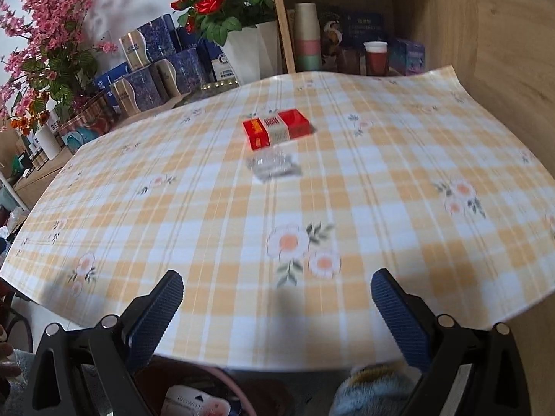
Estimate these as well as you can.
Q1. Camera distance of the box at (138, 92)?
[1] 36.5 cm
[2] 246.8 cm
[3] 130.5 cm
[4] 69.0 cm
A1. [4] 69.0 cm

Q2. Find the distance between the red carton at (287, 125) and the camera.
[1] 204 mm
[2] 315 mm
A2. [2] 315 mm

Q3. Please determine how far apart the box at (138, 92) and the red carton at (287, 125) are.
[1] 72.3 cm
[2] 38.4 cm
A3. [1] 72.3 cm

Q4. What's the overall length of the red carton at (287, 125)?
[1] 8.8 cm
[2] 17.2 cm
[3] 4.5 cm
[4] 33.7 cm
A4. [1] 8.8 cm

